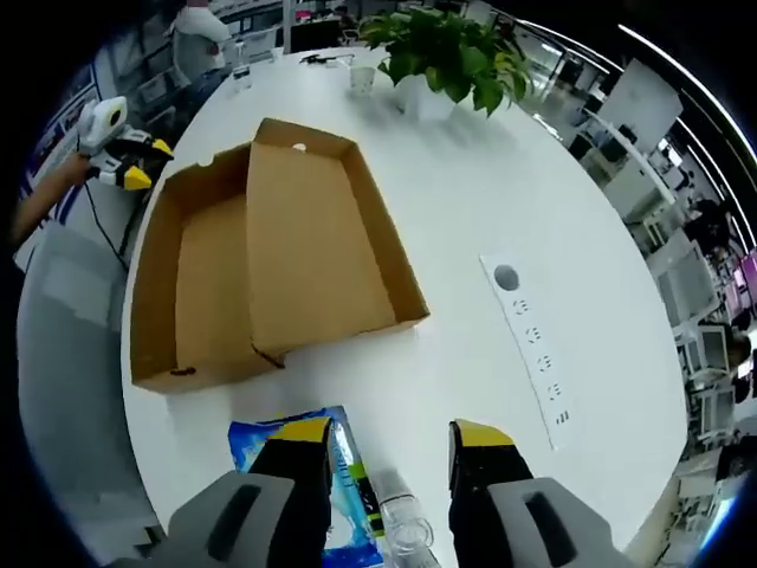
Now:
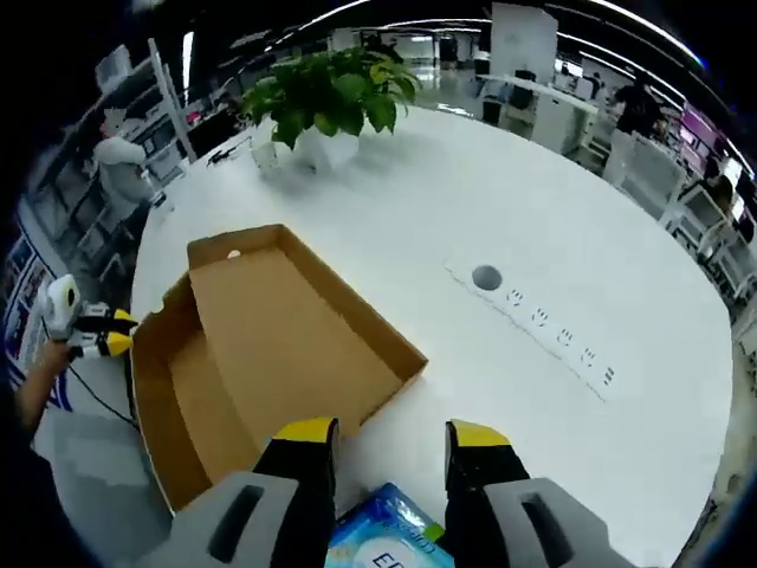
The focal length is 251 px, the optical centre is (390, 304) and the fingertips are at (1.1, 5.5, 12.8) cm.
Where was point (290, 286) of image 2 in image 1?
[339, 199]
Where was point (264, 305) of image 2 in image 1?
[310, 203]
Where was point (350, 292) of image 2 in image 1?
[392, 230]
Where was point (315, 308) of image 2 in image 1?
[353, 229]
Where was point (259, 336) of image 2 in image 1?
[295, 226]
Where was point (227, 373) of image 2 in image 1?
[254, 249]
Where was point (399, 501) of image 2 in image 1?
[340, 426]
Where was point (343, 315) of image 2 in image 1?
[374, 246]
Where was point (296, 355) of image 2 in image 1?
[320, 258]
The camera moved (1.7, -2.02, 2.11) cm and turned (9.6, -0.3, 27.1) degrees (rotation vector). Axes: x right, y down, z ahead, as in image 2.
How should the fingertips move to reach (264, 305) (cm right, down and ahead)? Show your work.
Same point in image 1: (310, 203)
Lens distortion: small
Corrected for the turn = (310, 203) rotated by (-9.6, 0.3, -27.1) degrees = (288, 292)
Parallax in x = 288 - 264 = 24 px
Pixels from centre = 288 - 390 = -102 px
Depth = (focal length * move right - pixels from centre * move ahead) / parallax = (251 * 1.7 - (-102) * 2.11) / 24 = (426.7 - (-215.22)) / 24 = 641.92 / 24 = 26.7 cm
Right of the camera ~ -14.6 cm
Down from the camera ~ 0.2 cm
Offset = (right, down, depth) - fingertips = (-14.6, 0.2, 26.7) - (1.1, 5.5, 12.8) = (-15.7, -5.3, 13.9) cm
Between the fingers? no
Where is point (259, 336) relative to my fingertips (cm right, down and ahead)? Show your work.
Same point in image 1: (295, 226)
Lens distortion: too large to triangulate
Depth ~ 22.7 cm
Right of the camera ~ -13.1 cm
Down from the camera ~ 3.3 cm
Offset = (right, down, depth) - fingertips = (-13.1, 3.3, 22.7) - (1.1, 5.5, 12.8) = (-14.2, -2.2, 9.9) cm
Between the fingers? no
